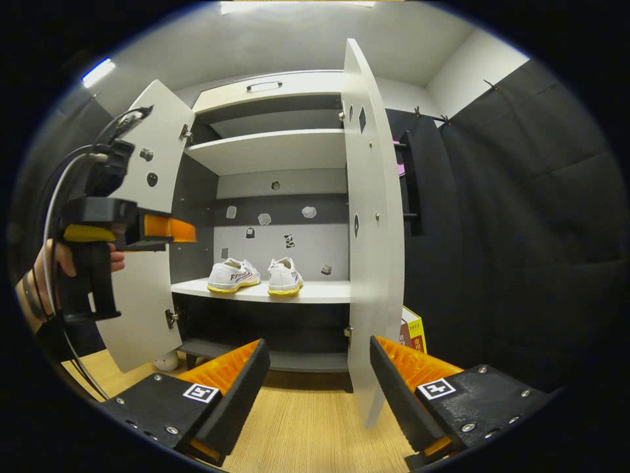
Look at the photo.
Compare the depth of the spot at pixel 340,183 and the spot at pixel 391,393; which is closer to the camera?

The spot at pixel 391,393

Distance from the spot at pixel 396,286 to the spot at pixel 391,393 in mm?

111 mm

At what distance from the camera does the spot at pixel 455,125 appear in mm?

795 mm

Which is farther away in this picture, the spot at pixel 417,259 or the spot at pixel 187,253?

The spot at pixel 417,259

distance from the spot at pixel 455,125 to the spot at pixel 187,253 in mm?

1409 mm

